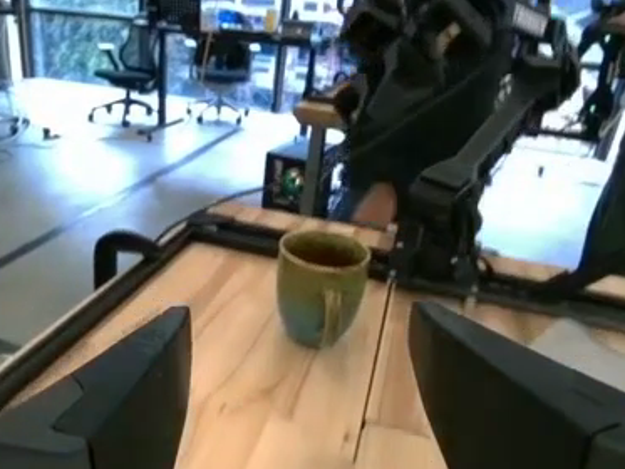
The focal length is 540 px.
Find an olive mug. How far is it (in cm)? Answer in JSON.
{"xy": [319, 282], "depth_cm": 55.4}
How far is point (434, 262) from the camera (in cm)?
75.5
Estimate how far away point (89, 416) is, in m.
0.063
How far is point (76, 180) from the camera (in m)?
3.373
